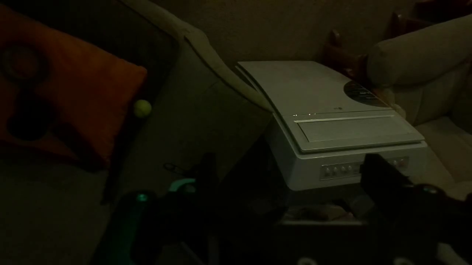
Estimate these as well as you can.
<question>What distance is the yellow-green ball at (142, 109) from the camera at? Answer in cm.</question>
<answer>89.9cm</answer>
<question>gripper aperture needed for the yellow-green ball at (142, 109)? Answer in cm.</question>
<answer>5.7cm</answer>
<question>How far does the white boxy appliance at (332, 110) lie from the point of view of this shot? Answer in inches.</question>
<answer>36.2in</answer>
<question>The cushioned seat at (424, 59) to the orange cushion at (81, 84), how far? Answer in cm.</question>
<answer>124.7cm</answer>
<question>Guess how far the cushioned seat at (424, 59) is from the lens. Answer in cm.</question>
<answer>109.7cm</answer>
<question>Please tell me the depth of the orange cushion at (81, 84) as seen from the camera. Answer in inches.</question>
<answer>29.4in</answer>
